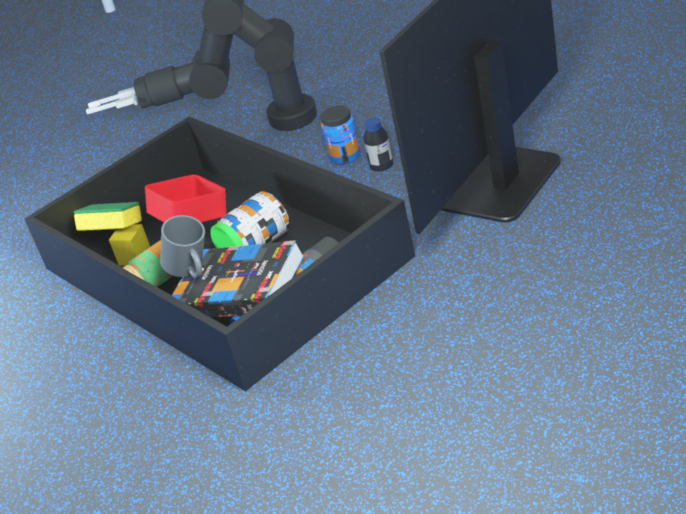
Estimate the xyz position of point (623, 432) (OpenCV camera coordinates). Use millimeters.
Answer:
(386, 242, 1583)

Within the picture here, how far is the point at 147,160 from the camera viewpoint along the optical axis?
2.265 m

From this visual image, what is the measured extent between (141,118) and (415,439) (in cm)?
125.8

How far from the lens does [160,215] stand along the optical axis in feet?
6.686

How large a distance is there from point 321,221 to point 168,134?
384mm

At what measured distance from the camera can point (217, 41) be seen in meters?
2.339

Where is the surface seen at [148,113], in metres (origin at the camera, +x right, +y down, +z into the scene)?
(-0.444, -0.329, 2.628)

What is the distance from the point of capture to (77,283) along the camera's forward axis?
2110 millimetres

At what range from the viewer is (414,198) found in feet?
6.117

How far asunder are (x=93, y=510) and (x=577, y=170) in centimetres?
104.5

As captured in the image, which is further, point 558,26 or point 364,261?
point 558,26

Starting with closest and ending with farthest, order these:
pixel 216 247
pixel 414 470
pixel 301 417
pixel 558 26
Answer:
pixel 414 470
pixel 301 417
pixel 216 247
pixel 558 26

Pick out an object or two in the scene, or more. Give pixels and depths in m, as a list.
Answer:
- bottle (377, 145): 2.201 m
- monitor (470, 106): 1.966 m

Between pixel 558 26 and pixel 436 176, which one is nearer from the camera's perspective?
pixel 436 176

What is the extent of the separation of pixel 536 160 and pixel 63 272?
90.4cm

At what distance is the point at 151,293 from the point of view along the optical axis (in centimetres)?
186.4

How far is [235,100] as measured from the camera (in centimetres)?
259.3

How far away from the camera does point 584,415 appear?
5.320 feet
